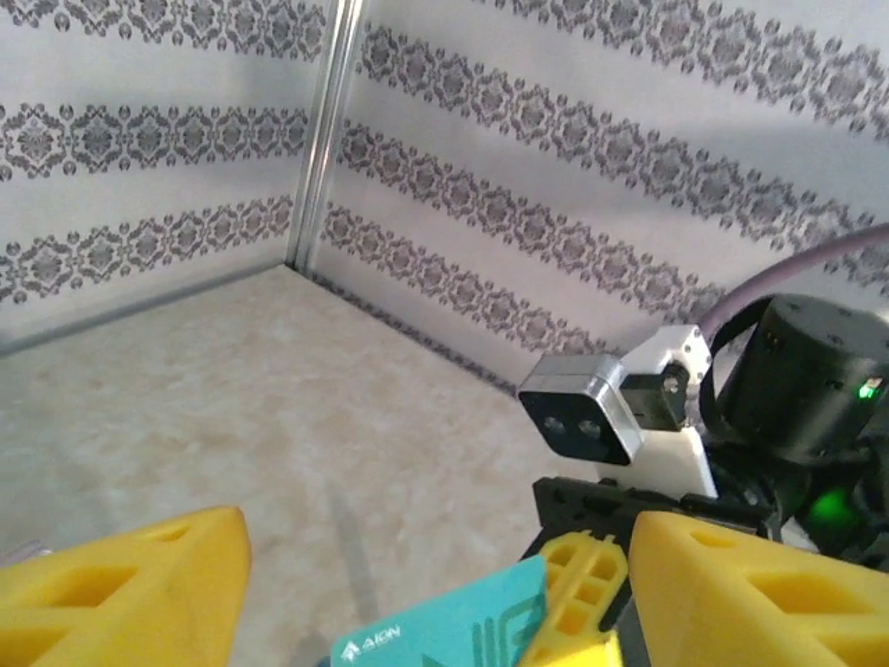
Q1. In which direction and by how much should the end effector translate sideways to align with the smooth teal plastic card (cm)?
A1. 1.4 centimeters right

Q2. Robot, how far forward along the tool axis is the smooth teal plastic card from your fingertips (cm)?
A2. 4.7 centimeters

